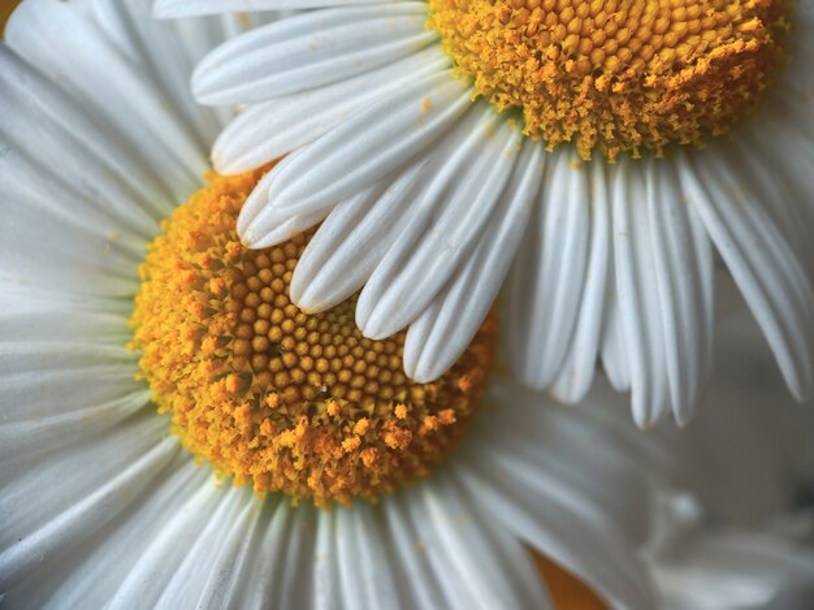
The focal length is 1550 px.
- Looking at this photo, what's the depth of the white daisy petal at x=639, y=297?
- Depth: 2.8 inches.
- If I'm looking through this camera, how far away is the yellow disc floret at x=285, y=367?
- Somewhere near 2.8 inches.
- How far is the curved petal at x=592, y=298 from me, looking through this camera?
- Roughly 2.8 inches from the viewpoint.
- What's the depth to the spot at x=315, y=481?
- That's 2.8 inches.
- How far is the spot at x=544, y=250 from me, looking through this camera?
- 2.8 inches from the camera.
